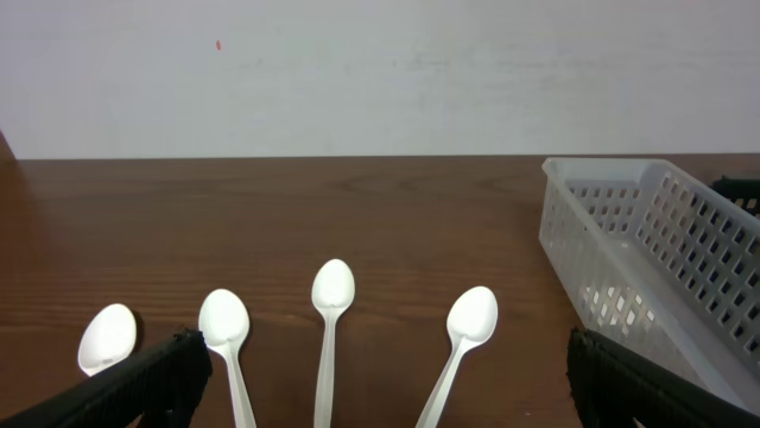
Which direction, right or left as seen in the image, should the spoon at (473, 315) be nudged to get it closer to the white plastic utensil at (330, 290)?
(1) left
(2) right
(1) left

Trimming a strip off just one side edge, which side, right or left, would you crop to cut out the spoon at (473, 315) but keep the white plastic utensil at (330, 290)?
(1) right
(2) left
(1) right

